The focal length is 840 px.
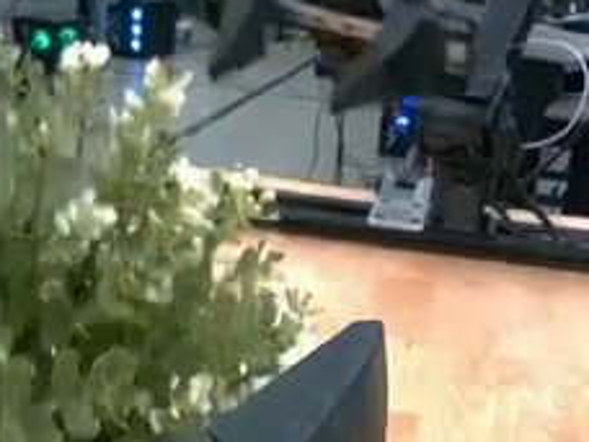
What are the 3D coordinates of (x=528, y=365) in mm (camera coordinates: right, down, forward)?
(157, 98, 547)

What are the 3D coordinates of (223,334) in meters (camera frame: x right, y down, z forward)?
(-0.016, 0.028, 0.216)

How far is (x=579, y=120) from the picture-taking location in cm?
121.0

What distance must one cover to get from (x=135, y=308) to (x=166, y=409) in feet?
0.083

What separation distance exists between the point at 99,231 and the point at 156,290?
0.020 meters

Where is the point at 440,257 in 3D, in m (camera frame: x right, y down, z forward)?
(0.130, 0.032, 0.736)

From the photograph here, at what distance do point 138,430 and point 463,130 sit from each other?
1.878 ft

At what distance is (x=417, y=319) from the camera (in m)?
0.608

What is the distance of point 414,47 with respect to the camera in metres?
0.473

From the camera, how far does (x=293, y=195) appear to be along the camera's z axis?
0.834 metres

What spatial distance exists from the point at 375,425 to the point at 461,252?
66.1 centimetres

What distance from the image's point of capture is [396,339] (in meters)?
0.579

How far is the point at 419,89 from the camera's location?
19.30 inches

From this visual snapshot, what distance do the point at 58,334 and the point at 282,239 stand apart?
559 millimetres

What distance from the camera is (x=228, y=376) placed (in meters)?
0.218

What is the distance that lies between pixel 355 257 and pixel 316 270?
0.047 meters

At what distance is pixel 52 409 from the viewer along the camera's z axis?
0.626 feet

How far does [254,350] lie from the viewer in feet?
0.730
